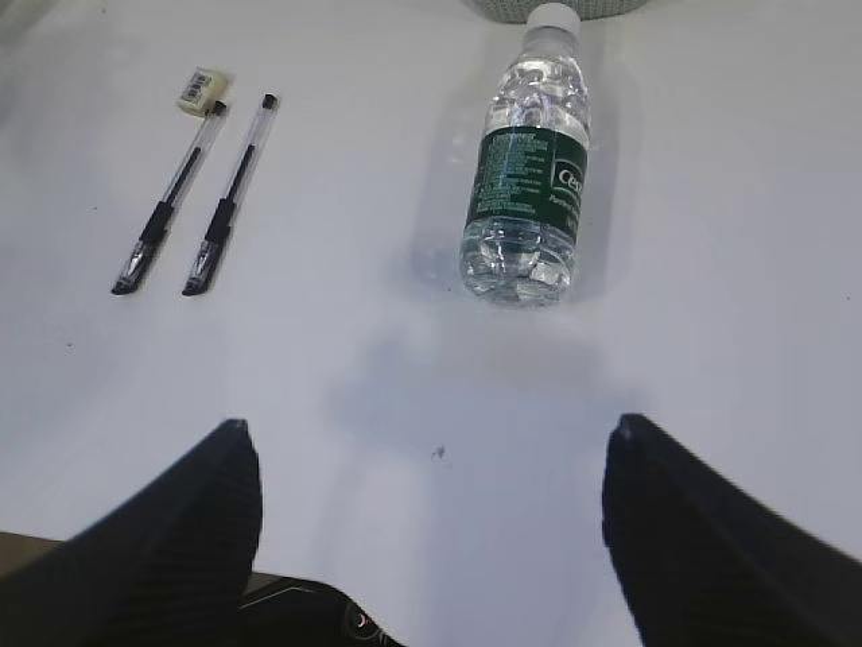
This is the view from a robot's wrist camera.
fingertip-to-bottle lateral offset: 0.054 m to the right
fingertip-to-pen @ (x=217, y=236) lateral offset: 0.130 m to the left
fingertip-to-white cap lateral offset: 0.089 m to the right
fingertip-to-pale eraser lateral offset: 0.146 m to the left
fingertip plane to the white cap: 0.315 m
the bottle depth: 0.334 m
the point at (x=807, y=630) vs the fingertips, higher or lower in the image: lower
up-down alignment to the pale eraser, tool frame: 0.017 m up
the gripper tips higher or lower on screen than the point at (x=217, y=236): lower
